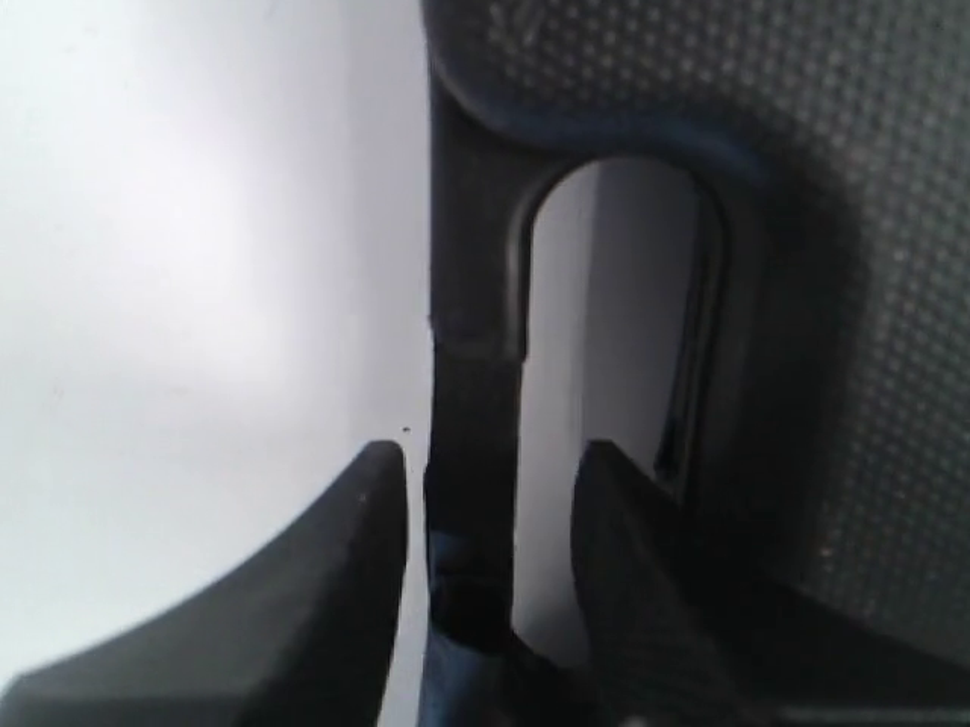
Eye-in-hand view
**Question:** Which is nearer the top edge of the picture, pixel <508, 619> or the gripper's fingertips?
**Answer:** the gripper's fingertips

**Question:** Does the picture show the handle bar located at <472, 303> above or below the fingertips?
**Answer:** above

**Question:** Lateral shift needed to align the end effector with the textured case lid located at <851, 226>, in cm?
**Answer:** 3.6 cm to the right

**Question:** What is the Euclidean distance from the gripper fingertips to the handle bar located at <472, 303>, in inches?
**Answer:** 1.6 in

